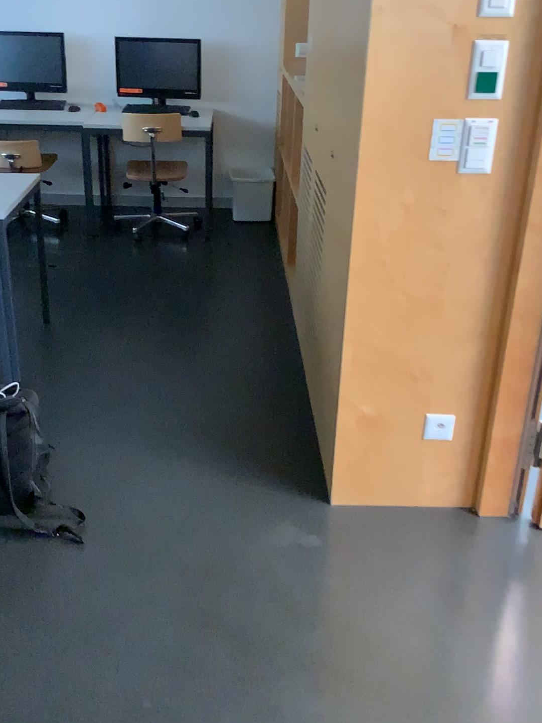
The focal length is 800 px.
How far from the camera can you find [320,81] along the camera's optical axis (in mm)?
3086

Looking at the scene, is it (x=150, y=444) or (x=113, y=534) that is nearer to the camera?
(x=113, y=534)

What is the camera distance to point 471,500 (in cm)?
263

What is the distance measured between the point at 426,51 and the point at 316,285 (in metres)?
1.22

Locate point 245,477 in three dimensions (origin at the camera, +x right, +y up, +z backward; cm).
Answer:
(-9, -40, -278)

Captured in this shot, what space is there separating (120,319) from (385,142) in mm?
2131

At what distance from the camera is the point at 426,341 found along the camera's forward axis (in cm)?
242

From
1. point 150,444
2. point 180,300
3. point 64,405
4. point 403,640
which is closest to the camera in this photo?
point 403,640

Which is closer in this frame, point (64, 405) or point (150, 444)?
point (150, 444)

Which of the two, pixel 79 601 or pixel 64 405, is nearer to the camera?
pixel 79 601

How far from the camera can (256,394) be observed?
10.9 ft

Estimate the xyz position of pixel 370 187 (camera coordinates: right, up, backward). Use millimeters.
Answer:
(274, 484, -2213)

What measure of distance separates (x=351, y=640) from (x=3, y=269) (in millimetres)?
2506

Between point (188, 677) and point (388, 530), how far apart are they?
827 mm

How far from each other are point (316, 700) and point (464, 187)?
1.37 m

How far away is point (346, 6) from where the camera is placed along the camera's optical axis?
2.68 meters

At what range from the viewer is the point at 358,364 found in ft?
7.98

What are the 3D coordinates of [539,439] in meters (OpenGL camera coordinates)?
(0.83, -0.24, -2.52)

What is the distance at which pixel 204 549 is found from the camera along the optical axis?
2.42 meters

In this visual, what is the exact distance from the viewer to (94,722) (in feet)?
6.10

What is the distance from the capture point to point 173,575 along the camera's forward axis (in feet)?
7.58

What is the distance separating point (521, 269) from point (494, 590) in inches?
35.6

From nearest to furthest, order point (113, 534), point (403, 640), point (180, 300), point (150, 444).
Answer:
point (403, 640) < point (113, 534) < point (150, 444) < point (180, 300)
